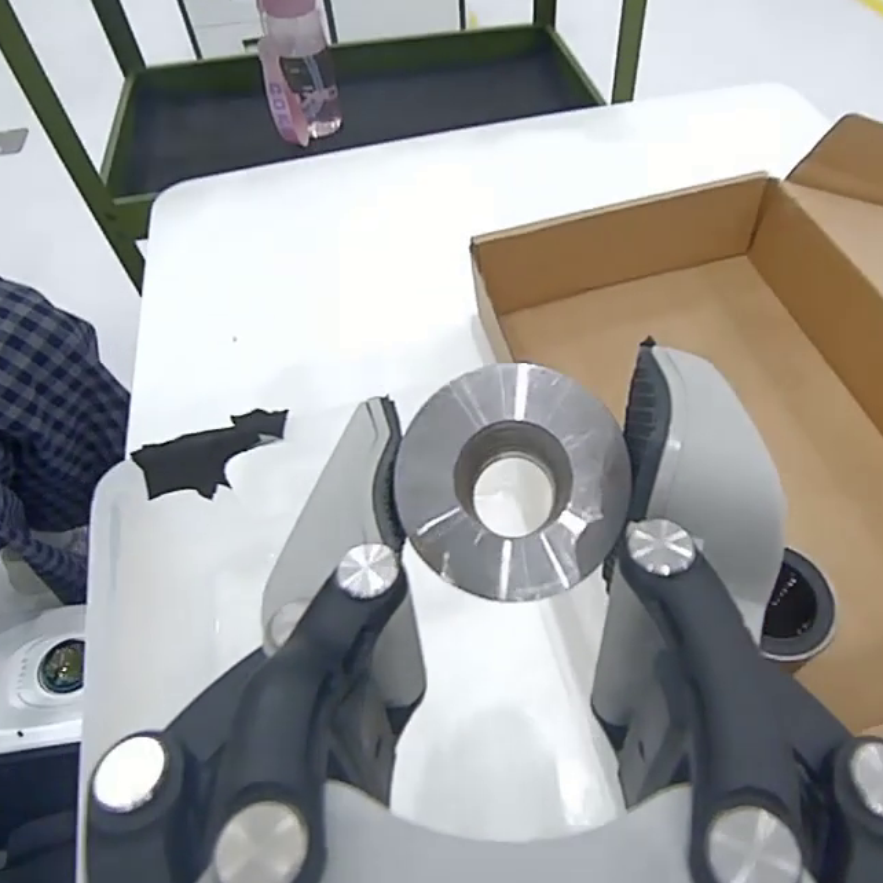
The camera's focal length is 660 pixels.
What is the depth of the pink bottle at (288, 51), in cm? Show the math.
Real size ≈ 8.9 cm
Opposite edges: (258, 57), (329, 45)
Size in pixels = √((329 − 258)² + (57 − 45)²) = 72 px
Depth = focal length × real size ÷ size in pixels = 660 × 8.9 ÷ 72 = 81.6 cm
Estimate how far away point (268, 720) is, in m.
0.070
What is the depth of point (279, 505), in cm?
32.8
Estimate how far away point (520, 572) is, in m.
0.103
